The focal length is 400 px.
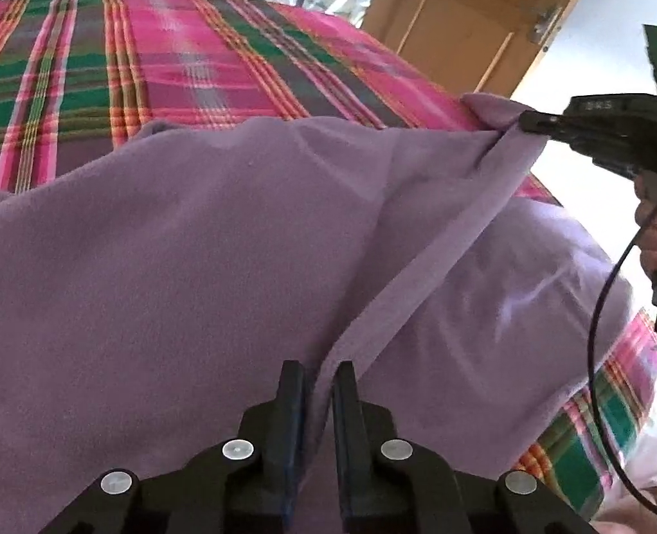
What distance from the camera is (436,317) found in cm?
20.4

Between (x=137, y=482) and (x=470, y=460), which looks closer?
(x=137, y=482)

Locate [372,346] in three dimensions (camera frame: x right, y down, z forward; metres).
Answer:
(0.016, 0.029, 0.144)

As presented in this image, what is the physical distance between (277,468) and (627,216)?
5.197 ft

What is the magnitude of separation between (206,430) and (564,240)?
0.347 m

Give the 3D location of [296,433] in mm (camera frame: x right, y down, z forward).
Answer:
(-7, 38, 86)

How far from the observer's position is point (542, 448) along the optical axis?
17.4 centimetres

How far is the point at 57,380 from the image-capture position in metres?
0.109

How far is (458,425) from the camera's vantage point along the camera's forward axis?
0.542 feet

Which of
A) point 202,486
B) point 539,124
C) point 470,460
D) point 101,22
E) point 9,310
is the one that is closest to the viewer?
point 202,486

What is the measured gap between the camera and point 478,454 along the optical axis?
0.158 m

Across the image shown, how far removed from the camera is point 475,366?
0.192 metres

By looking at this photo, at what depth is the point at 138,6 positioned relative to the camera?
38.5 cm

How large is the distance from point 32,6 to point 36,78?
0.265m

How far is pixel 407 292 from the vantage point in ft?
0.534

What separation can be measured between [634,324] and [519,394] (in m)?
0.227

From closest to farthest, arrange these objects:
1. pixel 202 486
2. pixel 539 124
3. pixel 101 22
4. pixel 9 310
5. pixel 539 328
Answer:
pixel 202 486, pixel 9 310, pixel 539 328, pixel 539 124, pixel 101 22

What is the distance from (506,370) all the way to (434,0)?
1769 millimetres

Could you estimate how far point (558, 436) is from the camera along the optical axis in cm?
18.3

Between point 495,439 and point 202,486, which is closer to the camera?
point 202,486

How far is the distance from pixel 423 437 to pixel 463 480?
0.298 feet

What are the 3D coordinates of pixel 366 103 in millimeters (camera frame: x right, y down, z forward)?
(39, -165, 374)
